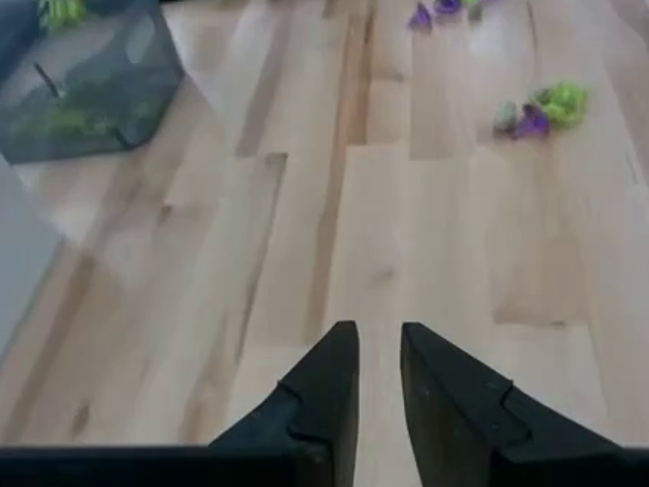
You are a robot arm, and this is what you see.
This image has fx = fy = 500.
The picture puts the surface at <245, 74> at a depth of 44.3 cm.
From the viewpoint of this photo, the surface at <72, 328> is 30.6 cm away.
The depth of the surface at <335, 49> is 43.2 cm.
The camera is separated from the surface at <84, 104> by 38.1 cm.
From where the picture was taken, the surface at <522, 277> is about 25.4 cm away.
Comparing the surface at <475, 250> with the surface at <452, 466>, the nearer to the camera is the surface at <452, 466>.
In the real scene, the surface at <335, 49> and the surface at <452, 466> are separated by 41.3 cm, point to point.
